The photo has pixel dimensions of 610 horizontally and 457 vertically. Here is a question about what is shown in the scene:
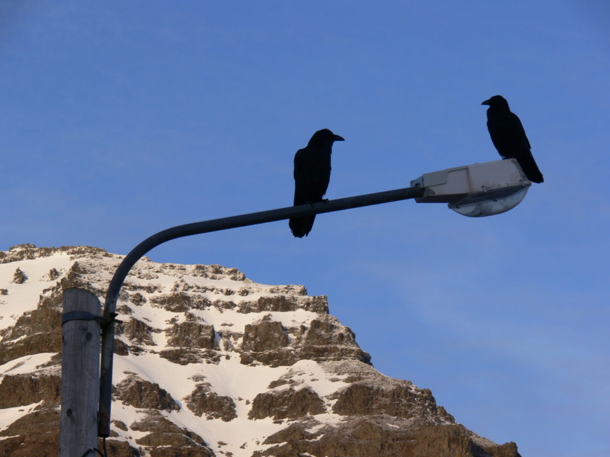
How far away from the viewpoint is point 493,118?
36.8 meters

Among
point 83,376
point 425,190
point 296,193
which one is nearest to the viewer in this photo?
point 83,376

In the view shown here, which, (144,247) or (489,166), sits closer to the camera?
(144,247)

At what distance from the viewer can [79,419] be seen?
15102mm

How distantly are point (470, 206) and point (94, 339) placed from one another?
5625 mm

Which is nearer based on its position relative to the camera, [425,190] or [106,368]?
[106,368]

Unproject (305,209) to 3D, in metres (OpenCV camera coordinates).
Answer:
(0.00, -0.18, 17.56)

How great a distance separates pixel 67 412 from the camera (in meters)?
15.2

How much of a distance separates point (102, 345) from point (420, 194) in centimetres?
456

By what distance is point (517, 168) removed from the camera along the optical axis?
19.9m

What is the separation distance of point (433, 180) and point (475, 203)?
2.56ft

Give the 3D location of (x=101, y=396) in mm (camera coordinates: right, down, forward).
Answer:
(-1655, 1369, 15633)

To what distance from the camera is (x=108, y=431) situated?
51.0 feet

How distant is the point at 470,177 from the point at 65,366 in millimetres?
5591

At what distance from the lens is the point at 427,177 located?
19266 millimetres

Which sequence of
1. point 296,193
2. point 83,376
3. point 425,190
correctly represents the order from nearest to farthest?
point 83,376 < point 425,190 < point 296,193

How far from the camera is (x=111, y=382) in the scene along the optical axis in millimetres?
16062

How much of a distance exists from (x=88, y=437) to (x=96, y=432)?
0.16m

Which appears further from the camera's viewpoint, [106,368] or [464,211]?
[464,211]

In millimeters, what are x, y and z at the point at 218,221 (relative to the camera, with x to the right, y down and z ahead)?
(-761, -66, 16984)

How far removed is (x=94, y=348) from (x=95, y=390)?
1.18ft

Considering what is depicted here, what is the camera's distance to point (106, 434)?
1569 cm

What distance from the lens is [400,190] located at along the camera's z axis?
61.7 ft
